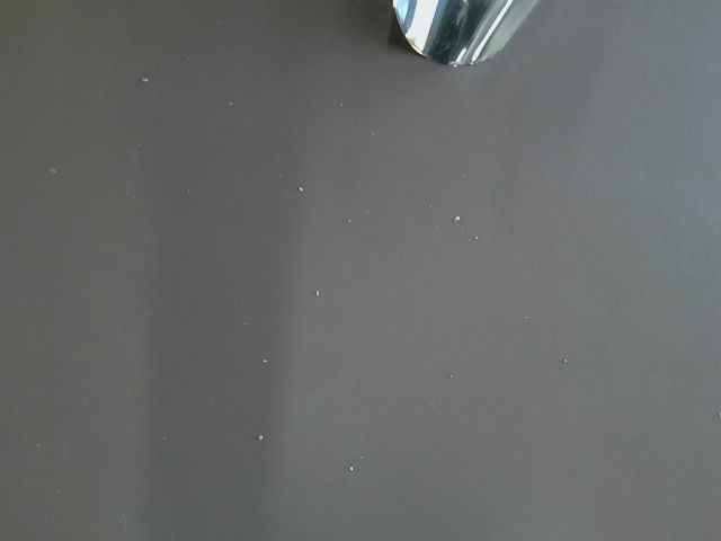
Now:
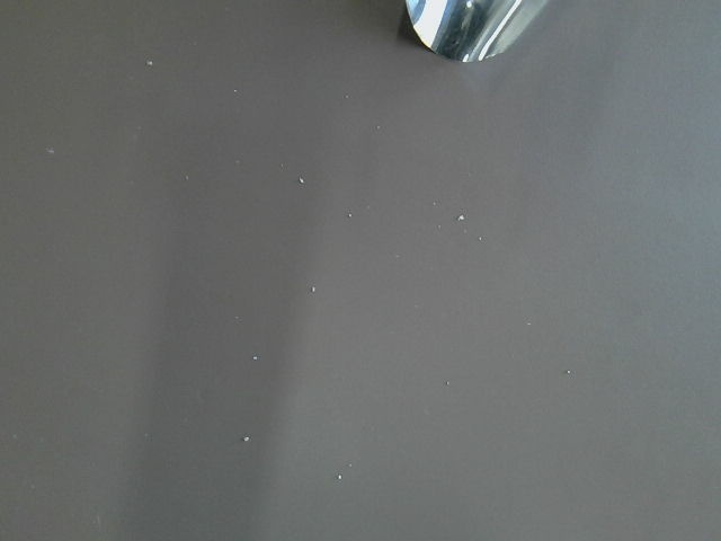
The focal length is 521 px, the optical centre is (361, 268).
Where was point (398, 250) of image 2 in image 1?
[397, 252]
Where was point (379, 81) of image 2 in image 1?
[372, 88]
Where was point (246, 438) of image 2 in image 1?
[260, 437]
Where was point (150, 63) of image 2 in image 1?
[146, 80]
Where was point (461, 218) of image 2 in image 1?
[457, 218]
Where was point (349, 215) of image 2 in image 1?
[349, 221]
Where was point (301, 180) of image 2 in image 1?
[300, 189]
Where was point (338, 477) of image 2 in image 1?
[350, 469]
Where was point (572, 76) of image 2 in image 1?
[562, 75]
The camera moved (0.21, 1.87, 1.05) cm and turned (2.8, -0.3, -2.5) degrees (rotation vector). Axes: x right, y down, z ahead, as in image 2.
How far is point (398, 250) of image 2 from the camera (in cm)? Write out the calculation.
Same point in image 1: (397, 252)
Lens distortion: small
With the camera's turn undone = (397, 252) rotated by (-2.8, 0.3, 2.5) degrees = (400, 279)
Parallax in y = 279 - 250 = 29 px
Pixels from centre = 279 - 268 = 11 px
Depth = (focal length × move down - pixels from centre × move ahead) / parallax = (521 × 1.87 - 11 × 1.05) / 29 = (974.27 - 11.55) / 29 = 962.72 / 29 = 33.2 cm
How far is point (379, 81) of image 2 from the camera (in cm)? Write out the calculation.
Same point in image 1: (372, 88)
Lens distortion: small
With the camera's turn undone = (372, 88) rotated by (-2.8, 0.3, 2.5) degrees = (382, 117)
Parallax in y = 117 - 81 = 36 px
Pixels from centre = 117 - 268 = -151 px
Depth = (focal length × move down - pixels from centre × move ahead) / parallax = (521 × 1.87 - (-151) × 1.05) / 36 = (974.27 - (-158.55)) / 36 = 1132.82 / 36 = 31.5 cm
